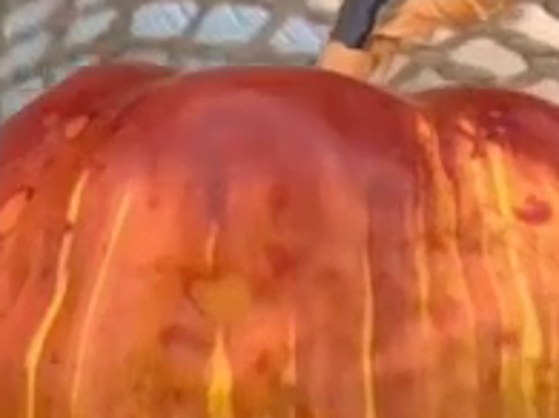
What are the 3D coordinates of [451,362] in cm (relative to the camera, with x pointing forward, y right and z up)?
(7.1, 1.3, -1.1)

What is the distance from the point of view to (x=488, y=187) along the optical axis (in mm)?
78

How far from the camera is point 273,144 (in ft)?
0.246

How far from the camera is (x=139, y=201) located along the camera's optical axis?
73 millimetres

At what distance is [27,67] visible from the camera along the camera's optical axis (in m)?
0.312

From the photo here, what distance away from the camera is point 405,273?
0.237 feet

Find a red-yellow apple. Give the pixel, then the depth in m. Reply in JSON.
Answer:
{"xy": [311, 390], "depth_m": 0.069}

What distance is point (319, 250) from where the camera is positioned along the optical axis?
0.072m

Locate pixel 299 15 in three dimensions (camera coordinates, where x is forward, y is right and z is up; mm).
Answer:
(311, 6, 65)

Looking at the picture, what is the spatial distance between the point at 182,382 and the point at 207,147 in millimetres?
19

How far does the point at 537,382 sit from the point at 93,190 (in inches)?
1.48

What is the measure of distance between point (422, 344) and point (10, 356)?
3.2 cm

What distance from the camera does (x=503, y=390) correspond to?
7.2 cm

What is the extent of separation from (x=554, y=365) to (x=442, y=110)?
0.080 ft

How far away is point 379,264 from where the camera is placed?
72 millimetres
